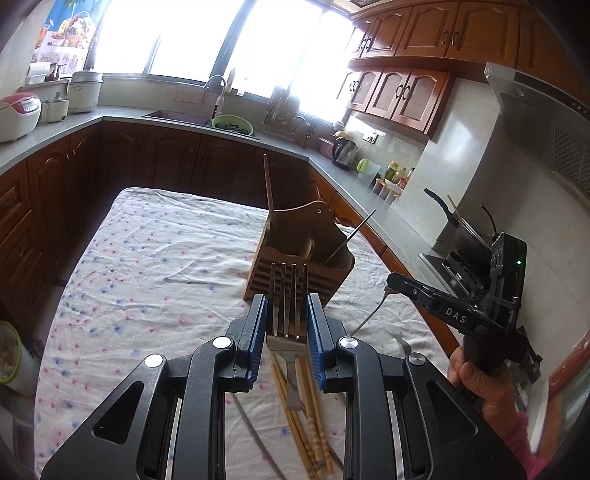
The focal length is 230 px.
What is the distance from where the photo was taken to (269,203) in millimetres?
342

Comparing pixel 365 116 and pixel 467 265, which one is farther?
pixel 365 116

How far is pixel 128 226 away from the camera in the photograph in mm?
403

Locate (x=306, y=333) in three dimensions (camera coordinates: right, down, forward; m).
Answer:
(0.012, 0.049, 0.115)

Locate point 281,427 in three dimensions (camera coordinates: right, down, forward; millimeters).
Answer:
(-3, 235, 218)

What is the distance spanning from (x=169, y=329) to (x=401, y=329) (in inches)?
18.80

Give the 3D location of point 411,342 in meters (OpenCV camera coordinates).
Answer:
(0.291, 0.227, 0.425)

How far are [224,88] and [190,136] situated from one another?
60.5cm

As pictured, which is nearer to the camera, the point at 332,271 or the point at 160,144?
the point at 332,271

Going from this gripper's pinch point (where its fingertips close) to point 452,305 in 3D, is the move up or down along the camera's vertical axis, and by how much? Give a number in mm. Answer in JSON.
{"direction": "down", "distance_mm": 19}

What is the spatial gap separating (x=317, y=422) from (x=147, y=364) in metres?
0.277

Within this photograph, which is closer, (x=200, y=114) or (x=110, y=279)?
(x=110, y=279)

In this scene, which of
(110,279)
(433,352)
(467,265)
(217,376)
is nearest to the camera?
(217,376)

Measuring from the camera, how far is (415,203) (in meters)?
1.010

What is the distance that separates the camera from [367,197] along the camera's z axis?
3.683 feet

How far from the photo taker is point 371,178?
4.695ft

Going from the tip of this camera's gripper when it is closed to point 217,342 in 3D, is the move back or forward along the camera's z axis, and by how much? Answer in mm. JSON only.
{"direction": "back", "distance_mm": 52}

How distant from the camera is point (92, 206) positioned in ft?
3.857

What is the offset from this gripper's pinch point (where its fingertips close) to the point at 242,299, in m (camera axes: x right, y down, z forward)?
(-0.072, 0.064, 0.250)

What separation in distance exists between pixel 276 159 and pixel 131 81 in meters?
1.489

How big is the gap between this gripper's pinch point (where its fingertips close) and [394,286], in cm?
15.8

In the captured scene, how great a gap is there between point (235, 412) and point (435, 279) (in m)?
0.686

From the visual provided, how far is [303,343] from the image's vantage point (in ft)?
0.363

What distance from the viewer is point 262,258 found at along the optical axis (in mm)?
335

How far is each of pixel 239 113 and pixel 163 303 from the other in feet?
5.753

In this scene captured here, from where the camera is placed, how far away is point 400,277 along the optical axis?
8.88 inches

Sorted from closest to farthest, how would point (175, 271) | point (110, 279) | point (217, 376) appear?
point (217, 376) → point (110, 279) → point (175, 271)
